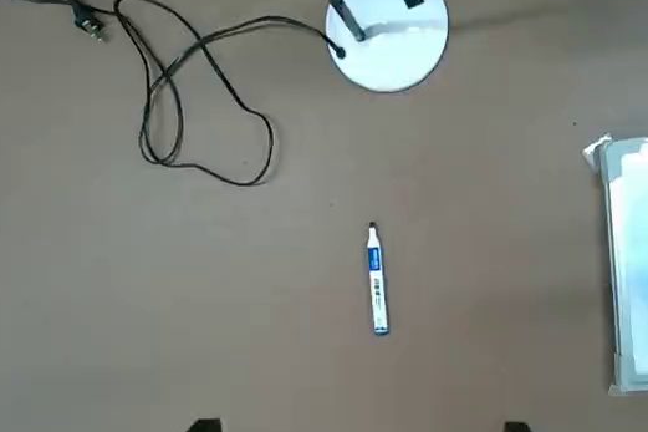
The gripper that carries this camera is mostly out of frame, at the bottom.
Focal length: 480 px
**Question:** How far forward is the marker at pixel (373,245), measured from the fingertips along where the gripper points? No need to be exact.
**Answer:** roughly 17 inches

